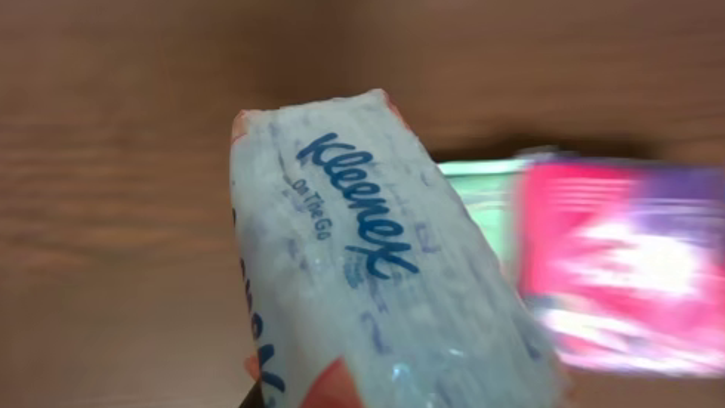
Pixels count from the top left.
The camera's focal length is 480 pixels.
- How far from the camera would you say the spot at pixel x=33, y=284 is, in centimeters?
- Approx. 27.4 centimeters
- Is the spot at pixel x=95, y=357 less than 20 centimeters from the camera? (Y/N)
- N
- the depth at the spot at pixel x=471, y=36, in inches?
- Approx. 13.7 inches
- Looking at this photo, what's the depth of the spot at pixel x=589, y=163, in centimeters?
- Approx. 29.5 centimeters
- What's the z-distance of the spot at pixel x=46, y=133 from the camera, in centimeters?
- Approx. 28.6 centimeters
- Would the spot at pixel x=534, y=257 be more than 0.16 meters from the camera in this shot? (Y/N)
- Y
